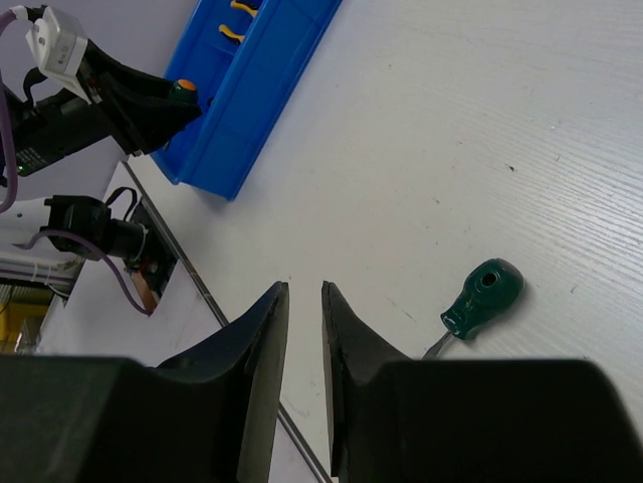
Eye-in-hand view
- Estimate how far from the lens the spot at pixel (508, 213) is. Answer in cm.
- 28.6 cm from the camera.
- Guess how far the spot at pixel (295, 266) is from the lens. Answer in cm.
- That's 42.5 cm.
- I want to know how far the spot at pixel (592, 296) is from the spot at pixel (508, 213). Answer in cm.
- My estimate is 7.7 cm.
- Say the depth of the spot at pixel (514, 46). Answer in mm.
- Depth: 311 mm.
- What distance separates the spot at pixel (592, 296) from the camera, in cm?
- About 24.1 cm.
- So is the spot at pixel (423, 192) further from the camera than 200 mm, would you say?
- Yes.
